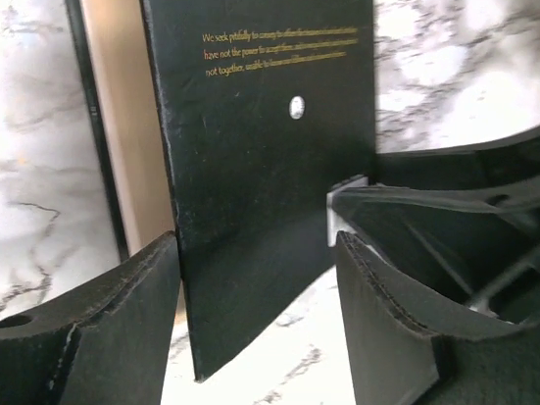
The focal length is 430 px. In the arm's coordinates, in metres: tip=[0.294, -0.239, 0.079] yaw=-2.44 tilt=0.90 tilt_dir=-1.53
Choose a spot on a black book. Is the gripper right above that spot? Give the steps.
Black book: pixel (272, 142)
Spot straight below the gripper: (232, 228)
Gap right in the image ≈ 0.024 m
Gap up in the image ≈ 0.031 m
Image right, in the arm's axes = (cos(yaw), sin(yaw)) = (cos(-2.44), sin(-2.44)) = (-0.764, -0.645)
Image up, in the arm's axes = (-sin(yaw), cos(yaw)) = (0.645, -0.764)
Move = gap right × image right + gap up × image up = 0.024 × (-0.764, -0.645) + 0.031 × (0.645, -0.764) = (0.002, -0.039) m
New position = tip + move = (0.294, -0.239) + (0.002, -0.039) = (0.296, -0.278) m
Length of the move = √(0.002² + (-0.039)²) = 0.039 m
Lined up (within 0.02 m)? 0.039 ≥ 0.02, so no
